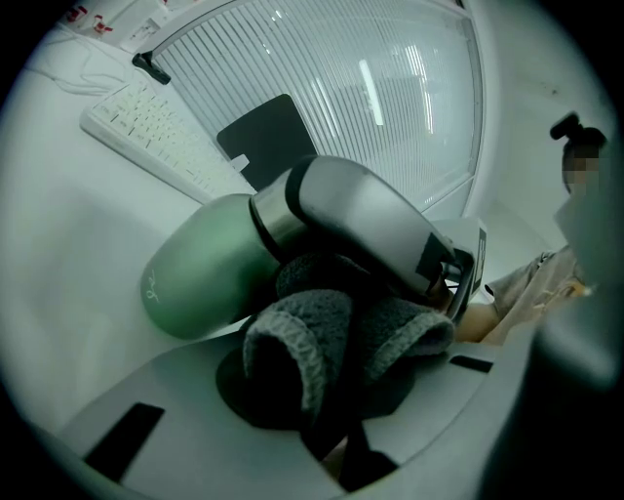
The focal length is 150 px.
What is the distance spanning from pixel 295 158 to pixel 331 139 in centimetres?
17.0

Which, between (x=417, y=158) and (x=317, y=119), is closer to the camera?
(x=317, y=119)

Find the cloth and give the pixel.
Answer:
[303, 336]

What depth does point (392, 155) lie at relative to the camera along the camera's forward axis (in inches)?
22.30

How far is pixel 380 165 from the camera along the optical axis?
58.7 cm

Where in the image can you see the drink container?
(200, 269)

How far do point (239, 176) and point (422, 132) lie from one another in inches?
33.67

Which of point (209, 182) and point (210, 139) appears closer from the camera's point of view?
point (209, 182)

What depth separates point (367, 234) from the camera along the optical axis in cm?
5.4

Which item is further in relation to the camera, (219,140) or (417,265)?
(219,140)

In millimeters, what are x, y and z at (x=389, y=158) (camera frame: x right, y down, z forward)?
(364, -410, 574)

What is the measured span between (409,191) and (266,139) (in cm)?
80.3

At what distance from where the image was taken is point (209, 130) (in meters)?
0.306

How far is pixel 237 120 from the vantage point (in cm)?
30.2

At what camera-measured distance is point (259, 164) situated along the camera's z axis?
1.319ft

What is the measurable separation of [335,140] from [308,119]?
125mm

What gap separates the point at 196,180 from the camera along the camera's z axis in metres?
0.153

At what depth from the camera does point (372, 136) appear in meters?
0.487

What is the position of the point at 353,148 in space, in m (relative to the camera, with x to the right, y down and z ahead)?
(0.168, -0.387, 0.505)
